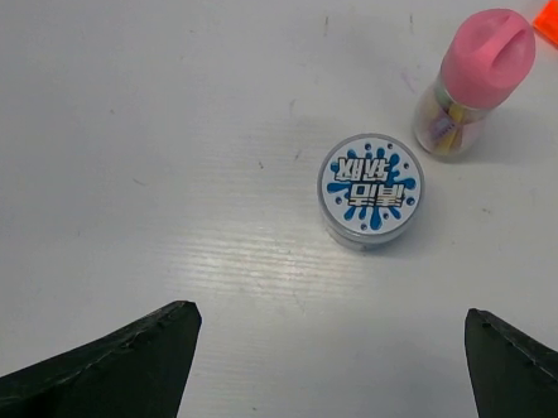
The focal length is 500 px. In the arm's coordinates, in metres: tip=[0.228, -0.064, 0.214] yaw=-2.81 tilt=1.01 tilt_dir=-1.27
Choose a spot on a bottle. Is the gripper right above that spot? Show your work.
Bottle: at (490, 54)
Where the gripper would land: (327, 320)
Error right in the image: about 0.075 m
Error up in the image: about 0.125 m
Image right, in the arm's axes = (cos(yaw), sin(yaw)) = (cos(-2.81), sin(-2.81)) = (-0.946, -0.326)
Image up, in the arm's axes = (-sin(yaw), cos(yaw)) = (0.326, -0.946)
Move = error right * image right + error up * image up = 0.075 * (-0.946, -0.326) + 0.125 * (0.326, -0.946) = (-0.030, -0.143) m
New position = tip + move = (0.228, -0.064) + (-0.030, -0.143) = (0.198, -0.207) m
Length of the move = sqrt((-0.030)^2 + (-0.143)^2) = 0.146 m
Lined up (within 0.02 m)? 0.146 >= 0.02, so no
